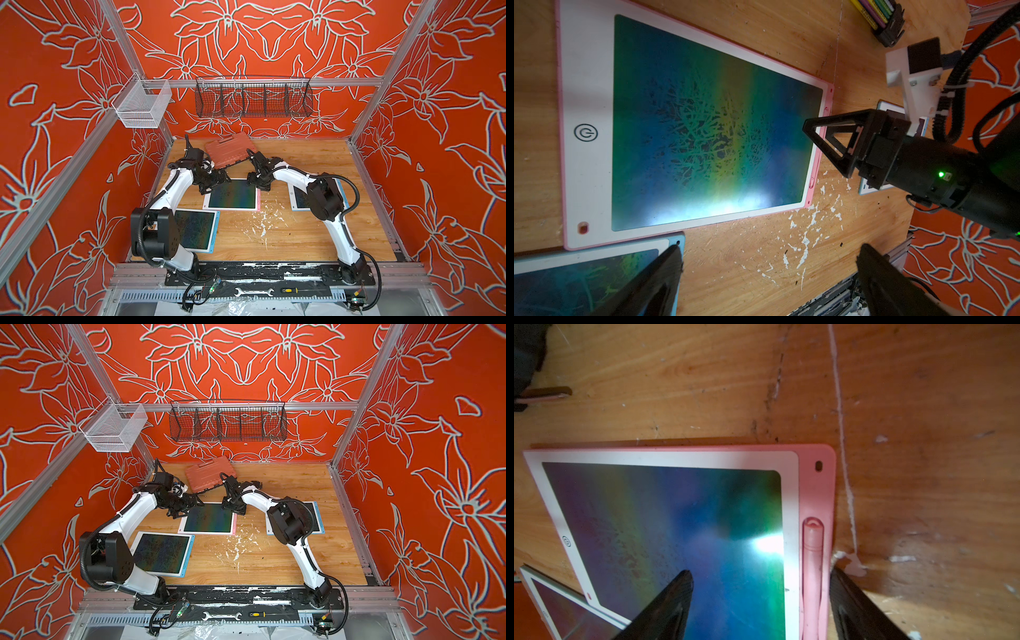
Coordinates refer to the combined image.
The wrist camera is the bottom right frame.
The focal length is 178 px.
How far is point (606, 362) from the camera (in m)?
0.113
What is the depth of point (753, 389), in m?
0.084
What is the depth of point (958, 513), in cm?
6.9
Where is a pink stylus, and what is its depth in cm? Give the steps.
Position in the image: (813, 556)
Edges: (802, 578), (822, 578)
Apparent size = 822 - 802 = 20 px
Real size ≈ 1.1 cm
Depth = focal length * real size / apparent size = 178 * 1.1 / 20 = 9.8 cm
